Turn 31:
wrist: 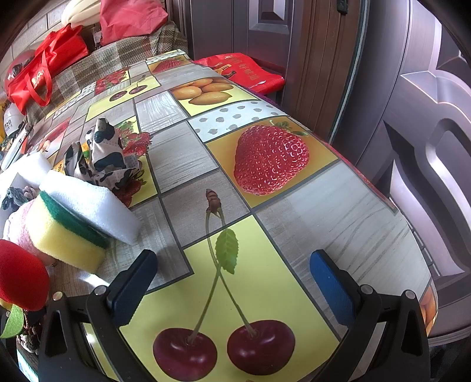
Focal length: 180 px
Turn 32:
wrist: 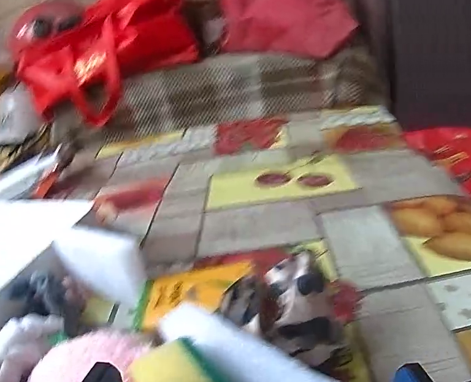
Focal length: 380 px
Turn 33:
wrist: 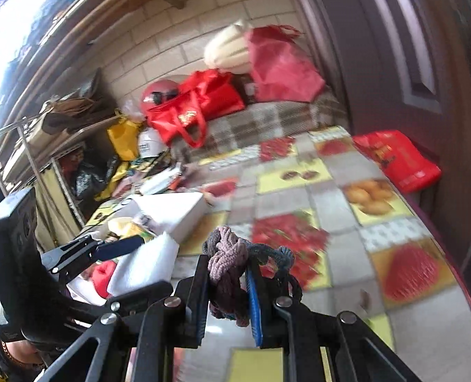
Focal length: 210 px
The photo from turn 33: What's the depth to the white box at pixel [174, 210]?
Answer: 0.472 metres
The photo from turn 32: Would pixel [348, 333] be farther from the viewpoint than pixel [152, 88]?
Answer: No
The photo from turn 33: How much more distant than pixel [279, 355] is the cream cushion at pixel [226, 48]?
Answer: 0.576 metres
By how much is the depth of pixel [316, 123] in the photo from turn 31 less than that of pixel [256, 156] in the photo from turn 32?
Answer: 0.192 metres
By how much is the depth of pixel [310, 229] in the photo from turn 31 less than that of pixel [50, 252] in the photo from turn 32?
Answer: 0.153 metres
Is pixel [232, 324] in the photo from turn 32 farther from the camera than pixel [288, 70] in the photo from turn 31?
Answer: No
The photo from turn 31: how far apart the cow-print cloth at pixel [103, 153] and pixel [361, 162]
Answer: 0.496 metres
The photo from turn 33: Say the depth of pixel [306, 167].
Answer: 0.475 metres
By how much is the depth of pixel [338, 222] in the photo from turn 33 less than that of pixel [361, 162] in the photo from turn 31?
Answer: 0.087 metres
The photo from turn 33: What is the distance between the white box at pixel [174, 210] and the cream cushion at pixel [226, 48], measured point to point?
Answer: 0.686 metres
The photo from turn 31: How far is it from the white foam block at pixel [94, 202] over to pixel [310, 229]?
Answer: 0.135 metres
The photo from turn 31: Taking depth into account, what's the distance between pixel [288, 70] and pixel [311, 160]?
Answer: 0.454 metres
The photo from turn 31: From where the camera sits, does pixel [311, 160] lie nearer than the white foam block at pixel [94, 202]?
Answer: No
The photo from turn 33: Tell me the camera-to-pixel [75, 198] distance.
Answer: 1.032 metres
